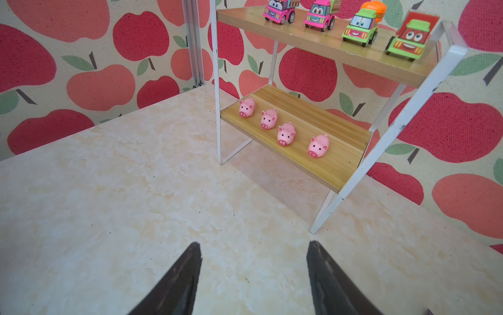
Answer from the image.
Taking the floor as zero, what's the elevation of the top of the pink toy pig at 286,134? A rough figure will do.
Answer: Its top is 0.19 metres up.
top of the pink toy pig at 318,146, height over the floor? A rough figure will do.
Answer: Its top is 0.19 metres up.
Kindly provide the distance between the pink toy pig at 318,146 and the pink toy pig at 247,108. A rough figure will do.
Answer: Estimated: 0.16 metres.
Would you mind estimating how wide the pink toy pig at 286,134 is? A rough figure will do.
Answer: It's about 0.03 metres across.
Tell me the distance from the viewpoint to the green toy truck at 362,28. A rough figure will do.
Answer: Roughly 0.20 metres from the viewpoint.
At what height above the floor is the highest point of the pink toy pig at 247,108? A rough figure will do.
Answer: It reaches 0.19 metres.
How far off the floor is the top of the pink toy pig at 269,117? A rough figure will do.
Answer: Its top is 0.19 metres up.
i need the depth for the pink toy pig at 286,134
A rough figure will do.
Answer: 0.32 metres.
